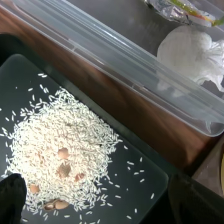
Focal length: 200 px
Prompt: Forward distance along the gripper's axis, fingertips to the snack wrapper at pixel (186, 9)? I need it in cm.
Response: Something like 17.4 centimetres.

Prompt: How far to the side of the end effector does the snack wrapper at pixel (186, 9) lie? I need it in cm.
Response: Maybe 9.9 centimetres right.

